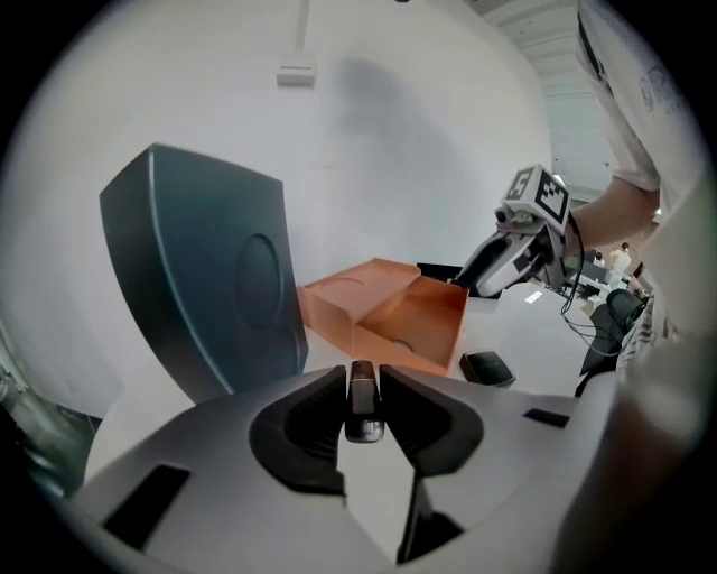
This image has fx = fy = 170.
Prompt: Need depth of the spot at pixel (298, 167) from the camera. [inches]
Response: 13.1

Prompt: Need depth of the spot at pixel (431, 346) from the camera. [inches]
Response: 10.1

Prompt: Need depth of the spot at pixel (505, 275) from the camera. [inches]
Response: 6.5

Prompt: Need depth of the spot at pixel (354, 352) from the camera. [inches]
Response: 9.4

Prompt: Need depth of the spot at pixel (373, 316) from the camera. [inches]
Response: 10.6

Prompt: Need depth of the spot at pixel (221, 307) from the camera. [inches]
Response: 3.1

